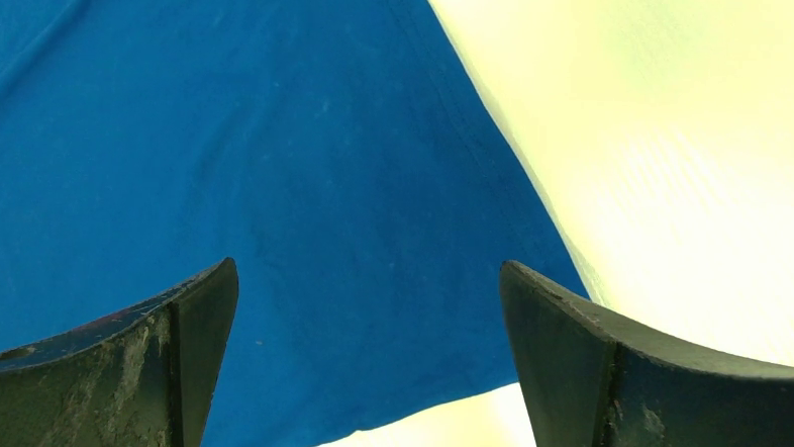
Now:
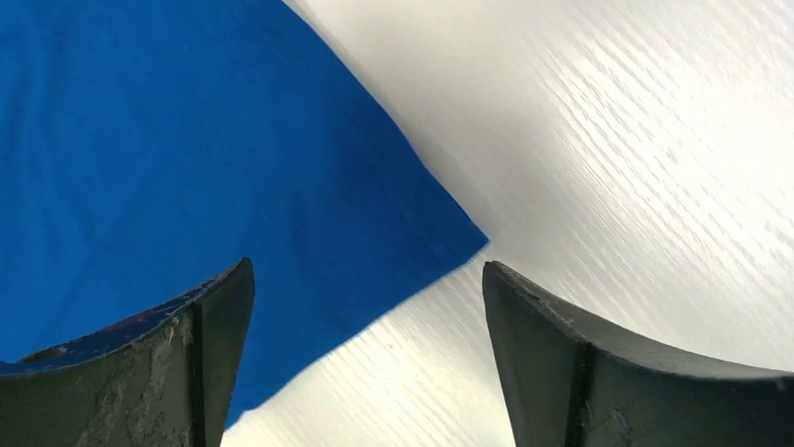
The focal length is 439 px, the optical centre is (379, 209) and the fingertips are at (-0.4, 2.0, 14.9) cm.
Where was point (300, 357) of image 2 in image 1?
[425, 399]
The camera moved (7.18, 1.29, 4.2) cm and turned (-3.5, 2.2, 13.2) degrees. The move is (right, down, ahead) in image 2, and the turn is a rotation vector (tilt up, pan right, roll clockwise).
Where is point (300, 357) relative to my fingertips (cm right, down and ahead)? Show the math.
Same point in image 1: (425, 399)
Lens distortion: small
With the camera's turn undone = (425, 399) rotated by (3.5, -2.2, -13.2) degrees = (445, 354)
Disparity in x = 445 - 300 = 145 px
Pixels from centre = 445 - 379 = 66 px
Depth = (focal length * move right - pixels from centre * move ahead) / disparity = (439 * 7.18 - 66 * 4.2) / 145 = (3152.02 - 277.2) / 145 = 2874.82 / 145 = 19.8 cm
Right of the camera = (x - centre x) * depth / focal length = (300 - 379) * 19.8 / 439 = -3.6 cm
Down from the camera = (y - centre y) * depth / focal length = (357 - 209) * 19.8 / 439 = 6.7 cm
From the fingertips = (right, down, depth) - fingertips = (-3.6, 6.7, 19.8) - (-0.4, 2.0, 14.9) = (-3.2, 4.7, 4.9) cm
Between the fingers? no
